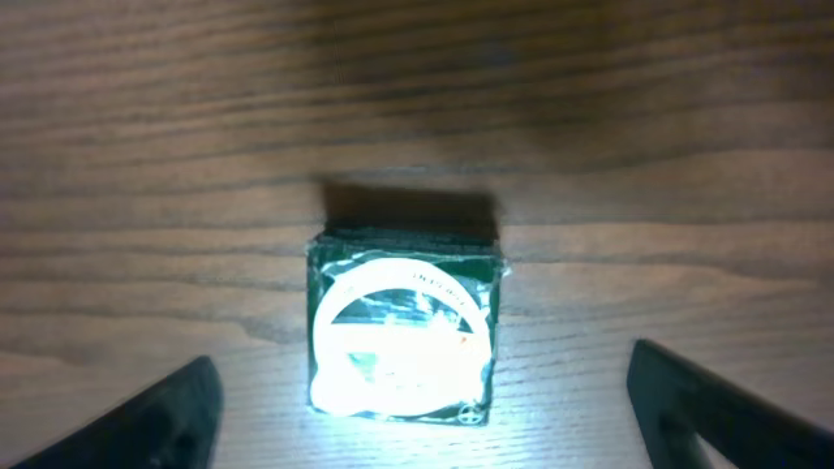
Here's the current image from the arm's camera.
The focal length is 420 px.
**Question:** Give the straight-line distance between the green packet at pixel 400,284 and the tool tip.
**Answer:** About 42 millimeters straight-line.

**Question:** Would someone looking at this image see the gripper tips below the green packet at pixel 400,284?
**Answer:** Yes.

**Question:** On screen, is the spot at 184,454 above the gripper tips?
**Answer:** No.

